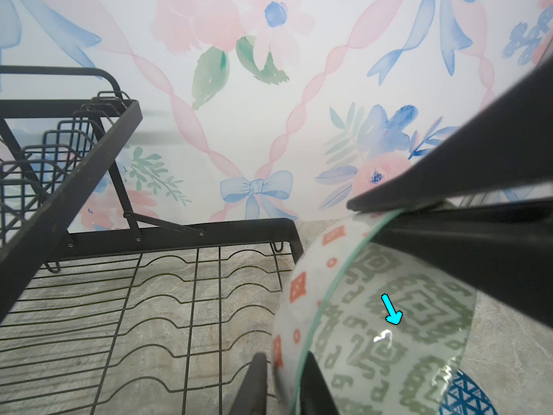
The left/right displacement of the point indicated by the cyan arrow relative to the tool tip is 6.2cm to the right.
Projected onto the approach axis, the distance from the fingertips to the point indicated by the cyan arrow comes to 3.6cm.
